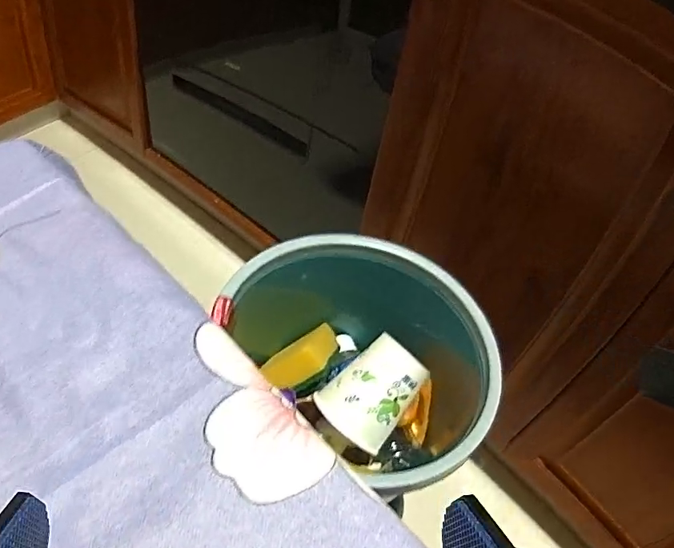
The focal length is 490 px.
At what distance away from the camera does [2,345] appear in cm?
25.1

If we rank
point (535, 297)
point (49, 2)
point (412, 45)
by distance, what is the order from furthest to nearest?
1. point (49, 2)
2. point (535, 297)
3. point (412, 45)

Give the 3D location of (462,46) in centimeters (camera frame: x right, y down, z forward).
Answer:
(14.1, -24.5, 47.7)

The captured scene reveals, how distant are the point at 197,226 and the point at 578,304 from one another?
2.665 feet

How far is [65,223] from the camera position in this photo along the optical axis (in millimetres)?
332

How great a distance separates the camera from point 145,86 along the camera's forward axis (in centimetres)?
94.3

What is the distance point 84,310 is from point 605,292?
1.659 ft

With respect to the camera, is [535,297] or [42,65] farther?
[42,65]

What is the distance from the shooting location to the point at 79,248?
315 mm

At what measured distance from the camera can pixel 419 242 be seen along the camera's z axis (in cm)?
66.7

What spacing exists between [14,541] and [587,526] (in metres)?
0.803

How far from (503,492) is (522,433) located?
0.156m

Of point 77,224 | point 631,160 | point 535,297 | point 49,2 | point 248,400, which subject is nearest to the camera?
point 248,400

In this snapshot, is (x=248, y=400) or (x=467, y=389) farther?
(x=467, y=389)

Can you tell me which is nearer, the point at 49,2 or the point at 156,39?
the point at 156,39

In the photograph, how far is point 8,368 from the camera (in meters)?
0.241

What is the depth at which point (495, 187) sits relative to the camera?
542 millimetres

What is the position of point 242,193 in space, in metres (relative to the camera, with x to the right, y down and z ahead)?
(-0.174, -0.155, 0.911)

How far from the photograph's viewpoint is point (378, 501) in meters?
0.236

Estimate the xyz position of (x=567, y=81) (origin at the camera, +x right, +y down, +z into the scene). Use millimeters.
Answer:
(231, -194, 420)

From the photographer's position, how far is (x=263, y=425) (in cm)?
24.9

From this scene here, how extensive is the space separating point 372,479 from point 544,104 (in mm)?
392

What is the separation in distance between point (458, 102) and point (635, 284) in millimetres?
270
